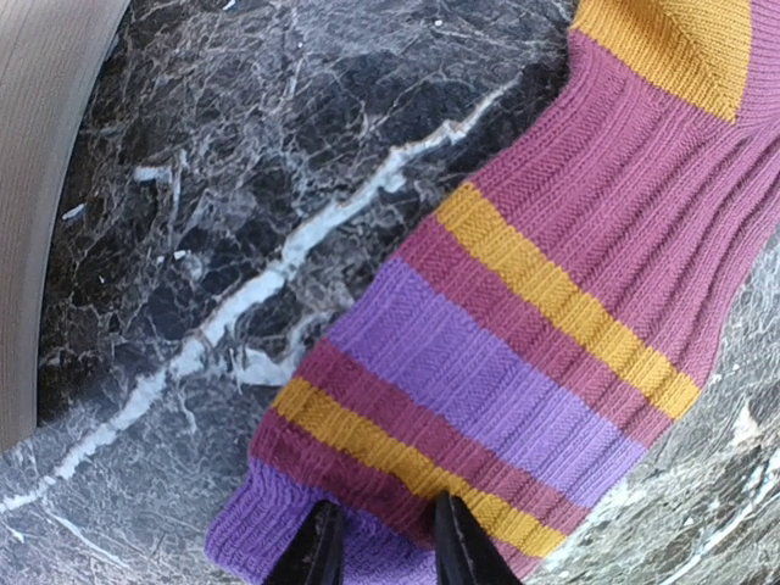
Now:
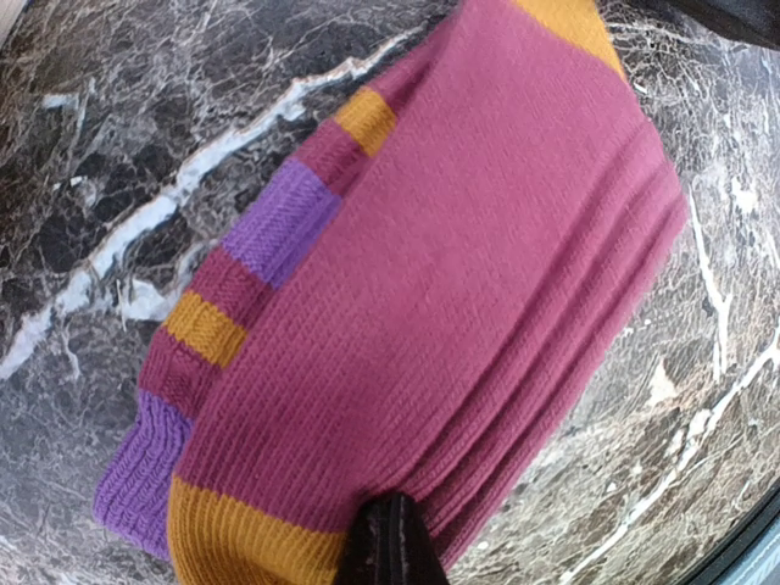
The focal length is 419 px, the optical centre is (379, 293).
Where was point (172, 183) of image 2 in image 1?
[278, 258]
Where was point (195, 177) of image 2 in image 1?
[301, 252]
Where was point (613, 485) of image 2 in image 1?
[690, 520]
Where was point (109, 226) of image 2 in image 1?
[218, 298]
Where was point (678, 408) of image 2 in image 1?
[759, 446]
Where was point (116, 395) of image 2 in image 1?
[232, 447]
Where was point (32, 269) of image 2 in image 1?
[143, 336]
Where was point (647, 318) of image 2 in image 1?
[736, 364]
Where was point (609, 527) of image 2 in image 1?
[683, 557]
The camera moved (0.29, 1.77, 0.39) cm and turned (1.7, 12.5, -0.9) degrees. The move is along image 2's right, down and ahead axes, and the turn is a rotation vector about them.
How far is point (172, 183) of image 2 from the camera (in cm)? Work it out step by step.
Match in image 1: (278, 258)
Lens distortion: too large to triangulate
Depth by eye: about 7.9 cm
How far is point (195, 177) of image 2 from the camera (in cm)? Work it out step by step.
Match in image 1: (301, 252)
Lens distortion: too large to triangulate
Depth by eye: about 8.0 cm
